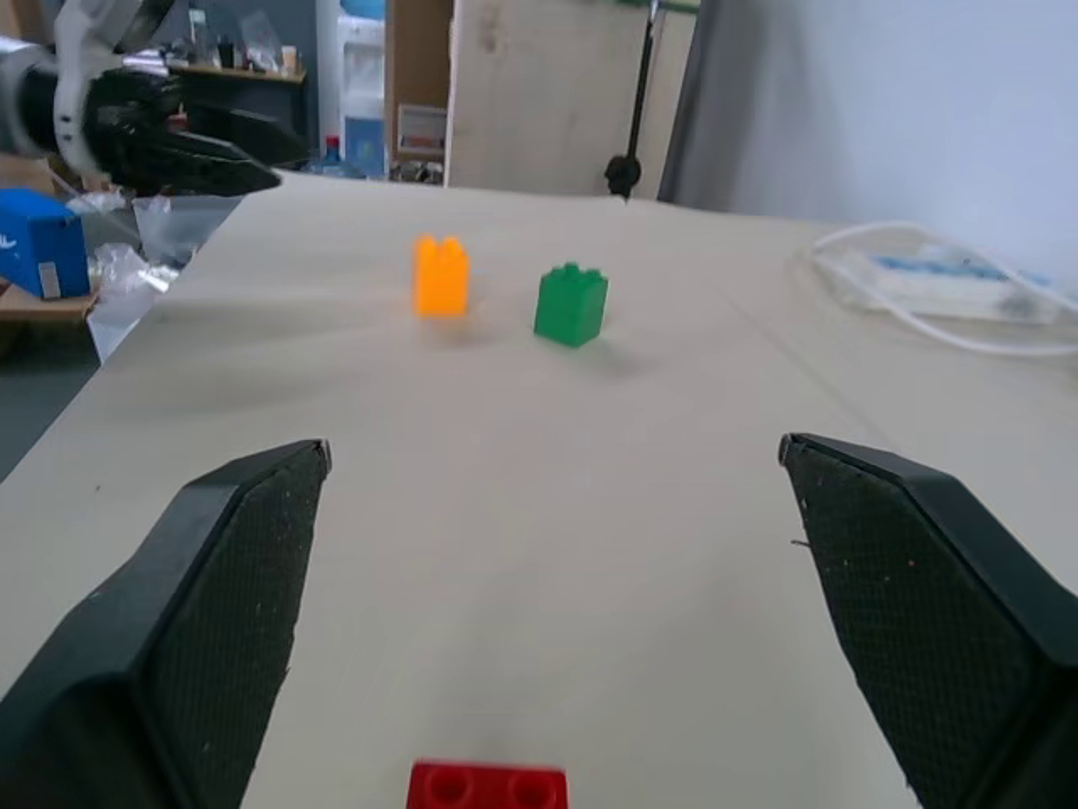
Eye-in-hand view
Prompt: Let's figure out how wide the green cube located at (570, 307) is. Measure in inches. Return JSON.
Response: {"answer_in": 1.6}

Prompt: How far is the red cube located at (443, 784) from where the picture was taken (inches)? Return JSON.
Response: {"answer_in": 5.2}

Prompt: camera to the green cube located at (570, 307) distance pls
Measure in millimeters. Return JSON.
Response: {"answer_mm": 397}

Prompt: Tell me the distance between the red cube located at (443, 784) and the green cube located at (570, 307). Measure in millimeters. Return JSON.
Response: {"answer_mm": 300}

